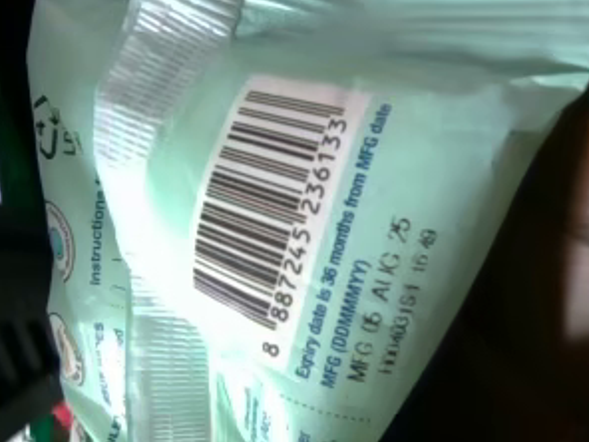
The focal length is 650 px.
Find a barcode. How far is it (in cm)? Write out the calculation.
Position in the image: (281, 156)
Edge pixels: (233, 310), (304, 82)
Size in the image = √((304 − 233)² + (310 − 82)²) = 239 px
True size ≈ 2.9 cm
Distance = focal length × true size / size in the image = 650 × 2.9 / 239 = 7.9 cm
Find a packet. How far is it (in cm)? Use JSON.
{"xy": [325, 116], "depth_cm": 7.2}
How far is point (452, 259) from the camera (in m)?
0.069
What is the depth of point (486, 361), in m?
0.079
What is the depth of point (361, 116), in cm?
6.9
